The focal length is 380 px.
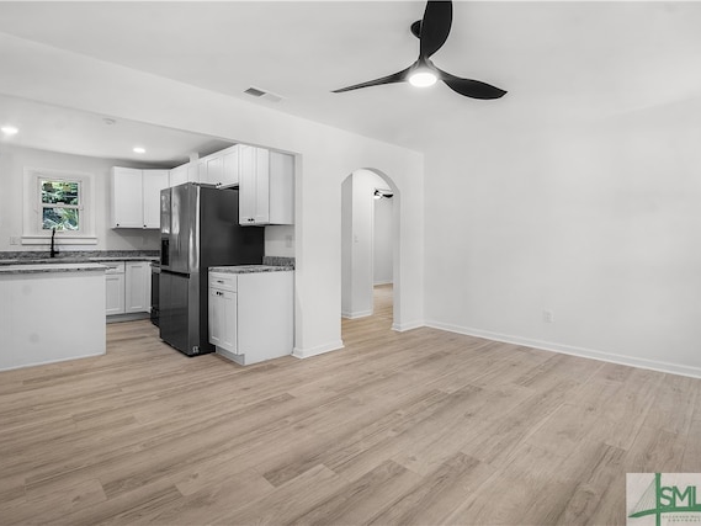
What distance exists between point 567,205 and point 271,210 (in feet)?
10.2

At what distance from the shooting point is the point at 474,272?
4822 mm

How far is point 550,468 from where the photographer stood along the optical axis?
77.2 inches

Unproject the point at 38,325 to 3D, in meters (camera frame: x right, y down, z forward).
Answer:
(-2.90, 0.59, 3.66)

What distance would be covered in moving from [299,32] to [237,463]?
8.22ft

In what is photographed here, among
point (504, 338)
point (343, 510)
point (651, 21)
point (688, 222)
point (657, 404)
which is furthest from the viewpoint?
point (504, 338)

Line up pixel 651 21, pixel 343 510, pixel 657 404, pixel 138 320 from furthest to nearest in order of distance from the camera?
1. pixel 138 320
2. pixel 657 404
3. pixel 651 21
4. pixel 343 510

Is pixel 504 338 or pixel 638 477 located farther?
pixel 504 338

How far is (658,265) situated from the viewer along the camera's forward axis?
3.48m

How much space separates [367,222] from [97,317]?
4.11m

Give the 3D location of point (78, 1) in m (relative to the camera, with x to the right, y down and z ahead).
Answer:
(-1.46, -1.40, 2.10)

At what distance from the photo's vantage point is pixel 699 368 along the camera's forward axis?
3.29m

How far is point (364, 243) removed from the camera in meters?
6.45

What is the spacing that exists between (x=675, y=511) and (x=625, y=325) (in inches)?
94.6

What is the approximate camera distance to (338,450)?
2.15m

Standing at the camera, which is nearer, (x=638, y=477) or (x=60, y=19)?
(x=638, y=477)

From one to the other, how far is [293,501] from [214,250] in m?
2.89

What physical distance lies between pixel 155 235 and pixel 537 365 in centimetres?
612

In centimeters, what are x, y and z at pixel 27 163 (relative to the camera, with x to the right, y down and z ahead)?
(-451, -140, 549)

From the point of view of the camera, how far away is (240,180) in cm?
427

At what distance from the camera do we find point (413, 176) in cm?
524

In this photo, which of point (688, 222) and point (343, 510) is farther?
point (688, 222)

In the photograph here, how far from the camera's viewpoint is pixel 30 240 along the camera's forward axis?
18.2ft
